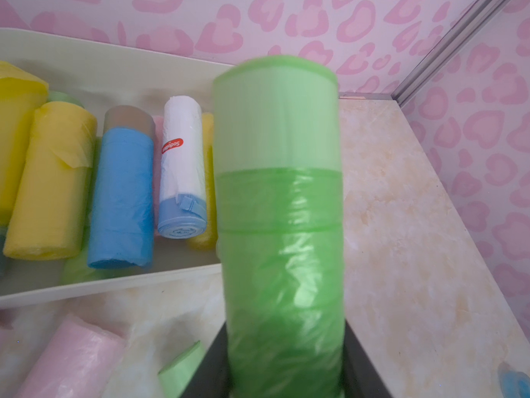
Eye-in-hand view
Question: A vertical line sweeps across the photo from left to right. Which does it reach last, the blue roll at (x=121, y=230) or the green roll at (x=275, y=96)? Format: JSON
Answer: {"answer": "the green roll"}

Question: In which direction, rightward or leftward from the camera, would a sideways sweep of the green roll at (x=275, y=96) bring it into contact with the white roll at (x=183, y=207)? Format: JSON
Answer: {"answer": "leftward"}

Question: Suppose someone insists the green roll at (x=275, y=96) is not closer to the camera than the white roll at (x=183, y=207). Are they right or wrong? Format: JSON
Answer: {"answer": "wrong"}

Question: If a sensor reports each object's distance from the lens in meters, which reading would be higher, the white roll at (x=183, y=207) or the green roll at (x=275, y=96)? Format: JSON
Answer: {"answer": "the white roll"}

